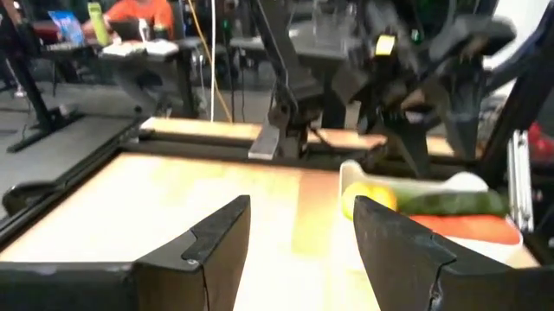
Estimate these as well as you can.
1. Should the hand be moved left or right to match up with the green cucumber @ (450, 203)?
Right
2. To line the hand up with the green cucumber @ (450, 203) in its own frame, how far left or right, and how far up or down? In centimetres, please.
Right: 19 cm, down: 11 cm
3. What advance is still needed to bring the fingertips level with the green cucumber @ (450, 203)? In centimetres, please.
19 cm
